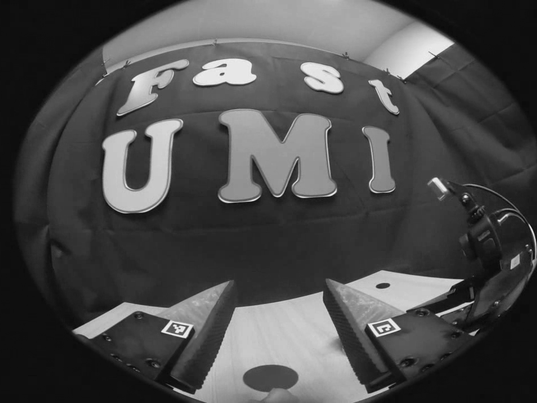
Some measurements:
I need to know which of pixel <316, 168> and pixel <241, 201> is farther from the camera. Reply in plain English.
For pixel <316, 168> versus pixel <241, 201>, the deeper object is pixel <316, 168>.

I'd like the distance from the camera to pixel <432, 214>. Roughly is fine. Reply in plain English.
Pixel <432, 214> lies at roughly 23 in from the camera.

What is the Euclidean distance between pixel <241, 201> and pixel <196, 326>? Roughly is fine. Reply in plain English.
distance from pixel <241, 201> to pixel <196, 326> is roughly 17 in

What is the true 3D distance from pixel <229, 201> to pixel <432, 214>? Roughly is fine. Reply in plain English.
The distance separating pixel <229, 201> and pixel <432, 214> is roughly 35 in.

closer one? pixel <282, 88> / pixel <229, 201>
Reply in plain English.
Looking at pixel <282, 88> and pixel <229, 201>, what sits nearer the lens is pixel <229, 201>.

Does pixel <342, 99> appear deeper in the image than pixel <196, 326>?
Yes

